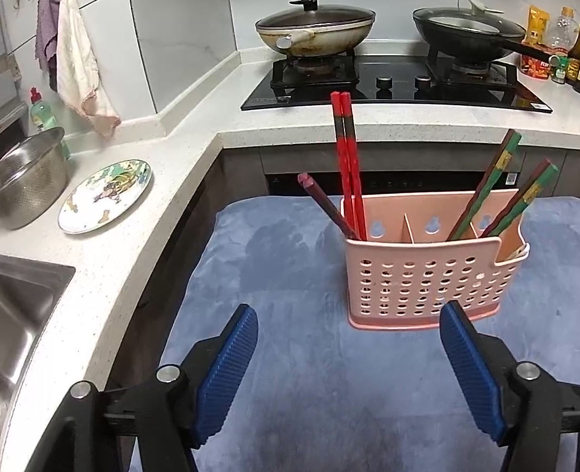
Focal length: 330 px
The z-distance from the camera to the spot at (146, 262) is 43.9cm.
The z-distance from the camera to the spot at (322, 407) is 30.5cm.
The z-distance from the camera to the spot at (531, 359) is 27.9cm.
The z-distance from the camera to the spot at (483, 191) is 26.8cm.
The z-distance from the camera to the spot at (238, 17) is 98.1cm.
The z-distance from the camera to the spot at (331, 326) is 37.2cm.
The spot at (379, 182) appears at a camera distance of 70.3cm.
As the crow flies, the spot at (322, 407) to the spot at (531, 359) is 23.9cm.
